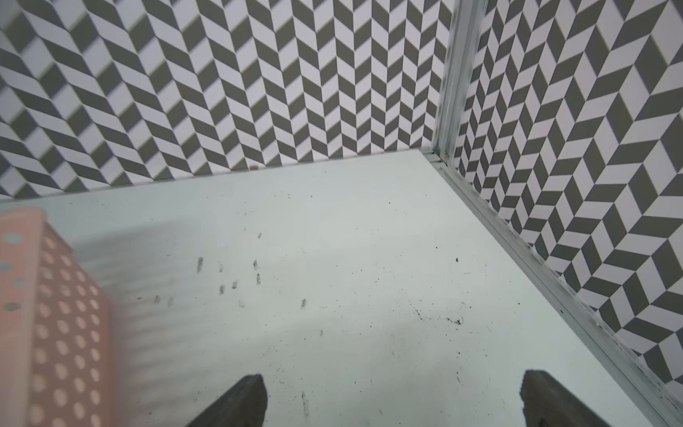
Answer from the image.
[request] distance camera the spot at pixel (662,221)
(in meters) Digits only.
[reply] 0.19
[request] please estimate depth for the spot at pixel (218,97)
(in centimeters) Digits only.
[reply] 37
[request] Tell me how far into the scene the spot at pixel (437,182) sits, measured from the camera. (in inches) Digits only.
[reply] 16
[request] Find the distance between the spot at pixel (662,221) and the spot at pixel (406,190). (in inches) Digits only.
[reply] 10
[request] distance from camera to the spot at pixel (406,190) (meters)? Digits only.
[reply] 0.38
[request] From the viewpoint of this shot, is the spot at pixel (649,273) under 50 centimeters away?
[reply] Yes.
